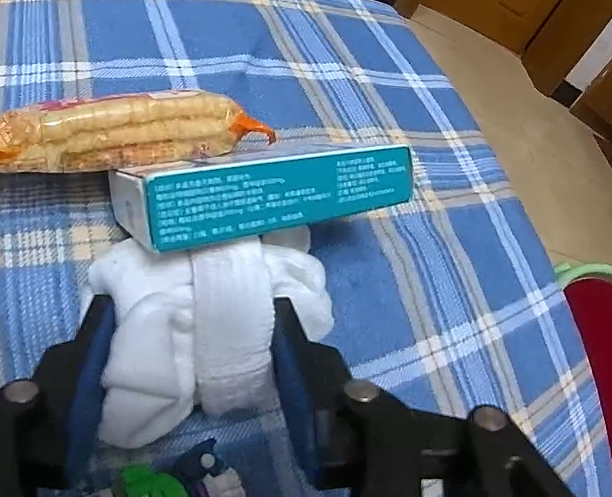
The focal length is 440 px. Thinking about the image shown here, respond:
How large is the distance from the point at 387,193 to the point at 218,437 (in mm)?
90

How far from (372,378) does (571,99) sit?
2424 mm

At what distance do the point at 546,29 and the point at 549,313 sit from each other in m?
2.27

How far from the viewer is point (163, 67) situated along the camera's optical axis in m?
0.18

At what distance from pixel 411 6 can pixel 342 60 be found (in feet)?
5.44

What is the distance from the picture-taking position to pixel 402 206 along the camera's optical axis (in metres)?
0.20

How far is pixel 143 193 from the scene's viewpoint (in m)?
0.10

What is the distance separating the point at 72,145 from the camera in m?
0.11

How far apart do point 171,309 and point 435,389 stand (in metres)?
0.11

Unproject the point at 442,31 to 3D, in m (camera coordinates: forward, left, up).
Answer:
(1.708, -0.646, 0.907)

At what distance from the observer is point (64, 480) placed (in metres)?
0.06

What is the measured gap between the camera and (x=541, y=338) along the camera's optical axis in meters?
0.20

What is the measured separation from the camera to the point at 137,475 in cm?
9.6

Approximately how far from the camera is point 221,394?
106mm

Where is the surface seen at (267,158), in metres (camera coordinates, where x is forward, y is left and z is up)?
(0.113, 0.010, 0.023)

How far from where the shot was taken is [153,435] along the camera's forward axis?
0.10 m

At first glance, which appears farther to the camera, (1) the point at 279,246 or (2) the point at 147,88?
(2) the point at 147,88

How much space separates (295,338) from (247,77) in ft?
0.46

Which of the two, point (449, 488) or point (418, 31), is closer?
point (449, 488)

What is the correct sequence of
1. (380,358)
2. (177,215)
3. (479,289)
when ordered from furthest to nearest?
(479,289)
(380,358)
(177,215)

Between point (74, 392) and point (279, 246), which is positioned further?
point (279, 246)

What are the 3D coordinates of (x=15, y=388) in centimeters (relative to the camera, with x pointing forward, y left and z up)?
(6.8, 5.3, -2.9)

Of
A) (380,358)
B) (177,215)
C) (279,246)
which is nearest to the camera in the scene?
(177,215)
